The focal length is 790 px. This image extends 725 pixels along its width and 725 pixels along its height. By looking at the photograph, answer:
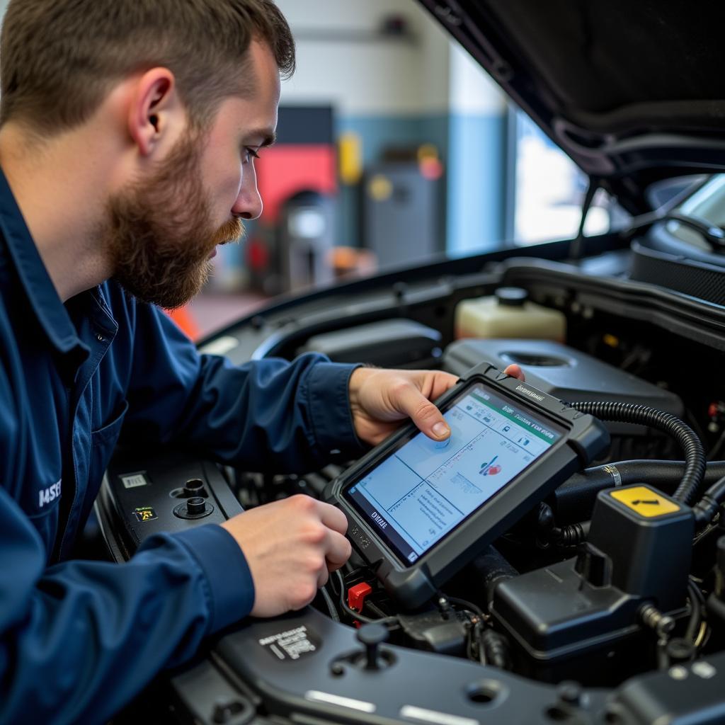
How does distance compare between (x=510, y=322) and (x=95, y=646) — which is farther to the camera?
(x=510, y=322)

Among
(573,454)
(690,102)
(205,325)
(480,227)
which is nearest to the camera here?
(573,454)

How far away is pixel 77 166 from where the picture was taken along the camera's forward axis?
0.81 meters

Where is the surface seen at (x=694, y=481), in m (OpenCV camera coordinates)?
(0.33, 0.12, 0.78)

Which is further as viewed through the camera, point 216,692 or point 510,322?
point 510,322

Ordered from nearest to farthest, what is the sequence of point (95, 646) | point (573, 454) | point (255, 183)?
1. point (95, 646)
2. point (573, 454)
3. point (255, 183)

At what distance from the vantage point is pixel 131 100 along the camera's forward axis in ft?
2.63

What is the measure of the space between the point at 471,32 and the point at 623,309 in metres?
0.62

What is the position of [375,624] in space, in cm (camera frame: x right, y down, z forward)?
(1, 23, 68)

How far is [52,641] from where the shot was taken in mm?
624

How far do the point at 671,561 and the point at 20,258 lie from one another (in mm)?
688

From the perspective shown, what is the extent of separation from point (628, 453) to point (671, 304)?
0.22 m

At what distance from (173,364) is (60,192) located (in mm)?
384

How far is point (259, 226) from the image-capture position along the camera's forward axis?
6109 mm

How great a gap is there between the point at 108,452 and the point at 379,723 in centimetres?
61

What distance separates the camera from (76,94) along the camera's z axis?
80 cm

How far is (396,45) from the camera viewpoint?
6.30 meters

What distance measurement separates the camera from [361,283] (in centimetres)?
177

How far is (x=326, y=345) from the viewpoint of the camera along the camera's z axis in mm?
1438

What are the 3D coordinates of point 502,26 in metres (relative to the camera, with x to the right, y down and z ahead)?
(0.25, -0.61, 1.43)

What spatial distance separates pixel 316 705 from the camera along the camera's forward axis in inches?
24.1

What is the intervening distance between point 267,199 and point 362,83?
1.33 metres

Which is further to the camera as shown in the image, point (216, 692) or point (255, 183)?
point (255, 183)
